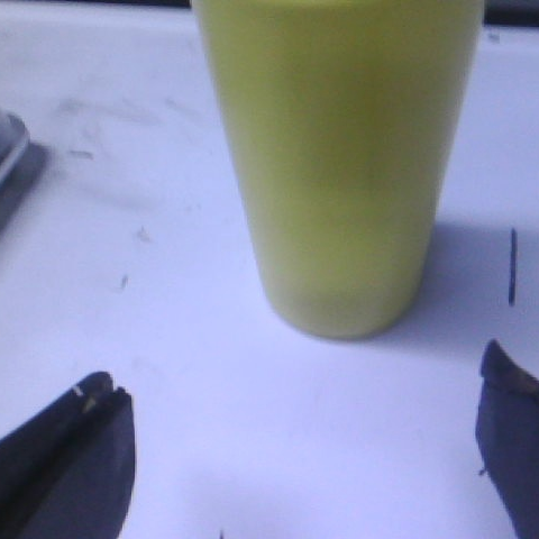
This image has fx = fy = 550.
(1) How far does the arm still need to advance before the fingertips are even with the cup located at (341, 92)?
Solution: 2.0 centimetres more.
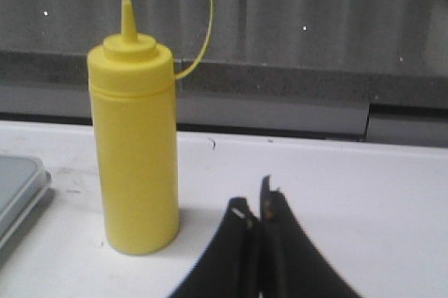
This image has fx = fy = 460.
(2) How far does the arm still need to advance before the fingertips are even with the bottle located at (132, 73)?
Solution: 20.9 centimetres more.
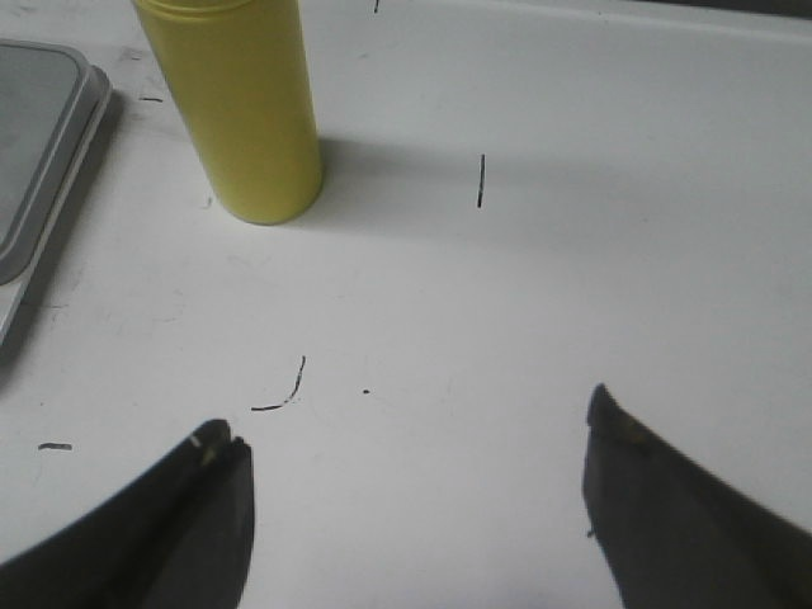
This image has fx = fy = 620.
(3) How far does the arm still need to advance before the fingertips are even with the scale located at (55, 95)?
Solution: 25.5 centimetres more.
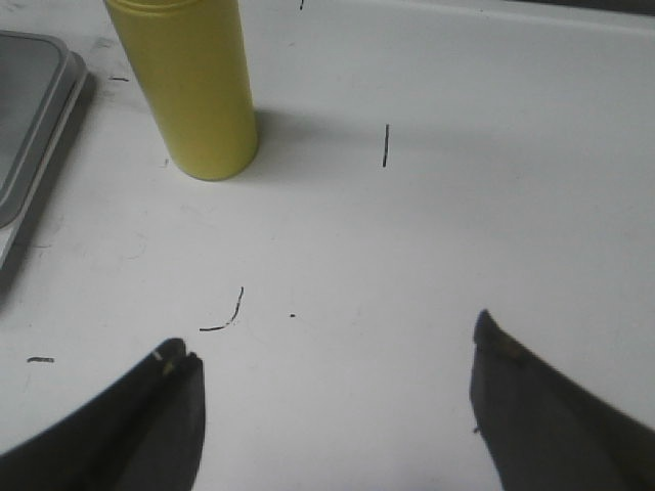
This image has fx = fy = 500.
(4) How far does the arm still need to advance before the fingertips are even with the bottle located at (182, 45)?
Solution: 15.9 centimetres more.
